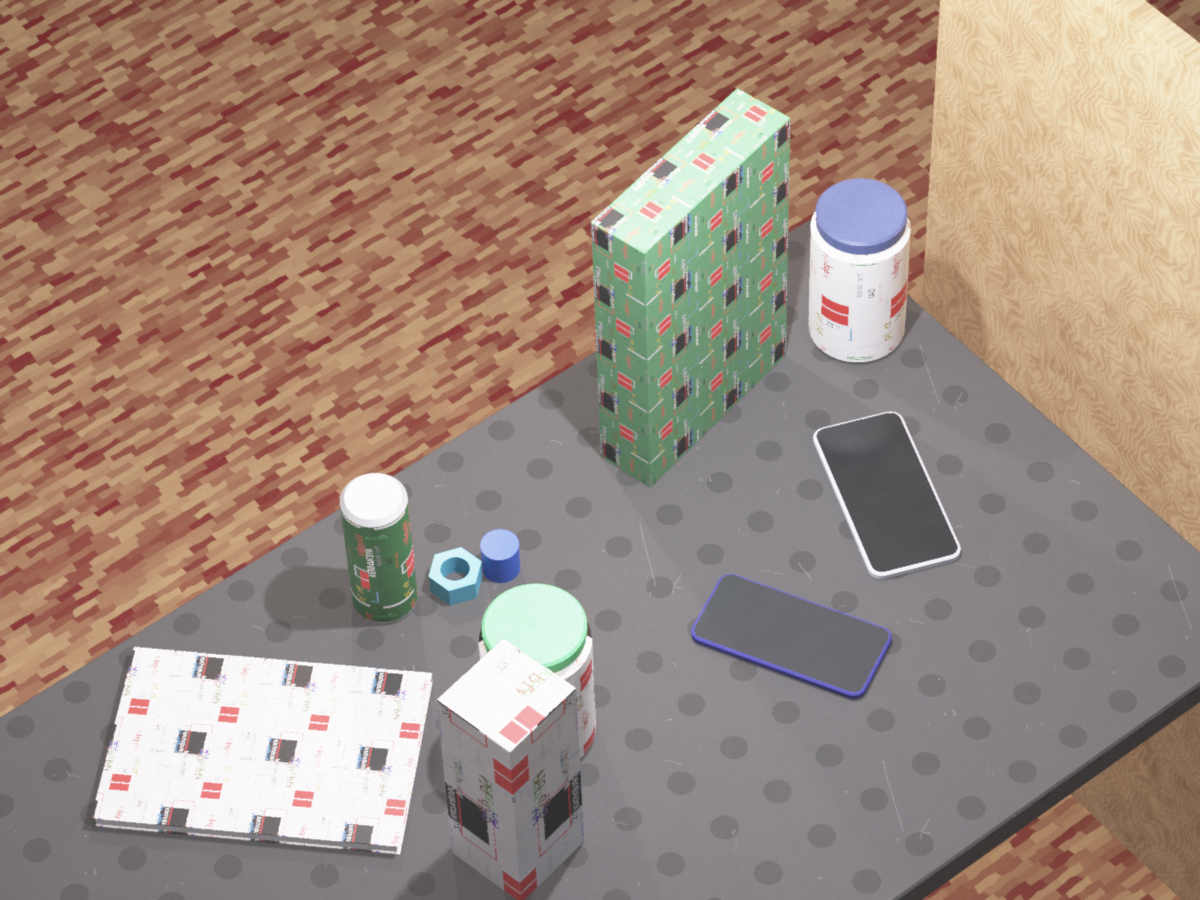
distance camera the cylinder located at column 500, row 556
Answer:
The depth is 10.1 feet.
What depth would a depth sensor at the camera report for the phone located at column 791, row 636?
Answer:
It's about 10.0 feet away.
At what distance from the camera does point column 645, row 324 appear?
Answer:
Point column 645, row 324 sits about 9.8 feet away.
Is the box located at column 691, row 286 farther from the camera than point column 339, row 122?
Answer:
No
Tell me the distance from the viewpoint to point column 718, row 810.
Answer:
It's about 9.7 feet away.
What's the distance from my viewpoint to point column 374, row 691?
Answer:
That's 9.9 feet.
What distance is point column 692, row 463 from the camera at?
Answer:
Somewhere near 10.4 feet.
